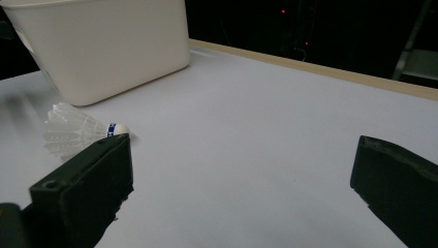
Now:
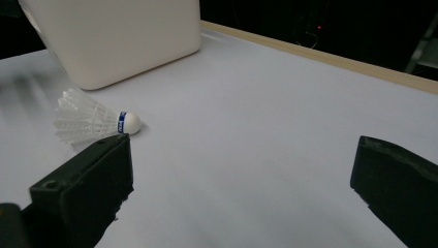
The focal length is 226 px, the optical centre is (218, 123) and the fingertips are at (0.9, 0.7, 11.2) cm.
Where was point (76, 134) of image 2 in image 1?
[65, 146]
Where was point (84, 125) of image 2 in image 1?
[73, 137]
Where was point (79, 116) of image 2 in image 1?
[68, 128]
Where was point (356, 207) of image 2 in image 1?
[353, 209]
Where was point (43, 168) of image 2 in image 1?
[33, 179]
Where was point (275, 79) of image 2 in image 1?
[264, 88]
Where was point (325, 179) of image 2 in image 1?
[320, 183]
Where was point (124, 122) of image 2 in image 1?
[114, 133]
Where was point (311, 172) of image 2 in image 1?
[305, 176]
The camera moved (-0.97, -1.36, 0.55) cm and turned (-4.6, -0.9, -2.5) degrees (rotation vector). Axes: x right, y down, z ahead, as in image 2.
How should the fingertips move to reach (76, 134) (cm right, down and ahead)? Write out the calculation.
Match in image 1: (65, 146)
Lens distortion: small
With the camera's turn undone = (65, 146) rotated by (4.6, 0.9, 2.5) degrees = (70, 121)
Parallax in y = 121 - 134 = -13 px
Pixels from centre = 121 - 123 = -2 px
Depth = (focal length * move down - pixels from centre * move ahead) / parallax = (226 * (-1.36) - (-2) * 0.55) / (-13) = (-307.36 - (-1.1)) / (-13) = -306.26 / (-13) = 23.6 cm
Right of the camera ≈ -15.1 cm
Down from the camera ≈ 1.1 cm
From the fingertips = (right, down, depth) - fingertips = (-15.1, 1.1, 23.6) - (0.9, 0.7, 11.2) = (-16.0, 0.4, 12.4) cm
Would closing now pinch that exact spot? no
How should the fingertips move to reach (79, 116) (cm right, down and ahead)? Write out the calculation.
Match in image 1: (68, 128)
Lens distortion: small
With the camera's turn undone = (68, 128) rotated by (4.6, 0.9, 2.5) degrees = (73, 103)
Parallax in y = 103 - 116 = -13 px
Pixels from centre = 103 - 123 = -20 px
Depth = (focal length * move down - pixels from centre * move ahead) / parallax = (226 * (-1.36) - (-20) * 0.55) / (-13) = (-307.36 - (-11)) / (-13) = -296.36 / (-13) = 22.8 cm
Right of the camera ≈ -14.2 cm
Down from the camera ≈ -0.8 cm
From the fingertips = (right, down, depth) - fingertips = (-14.2, -0.8, 22.8) - (0.9, 0.7, 11.2) = (-15.1, -1.5, 11.6) cm
Would closing now pinch that exact spot? no
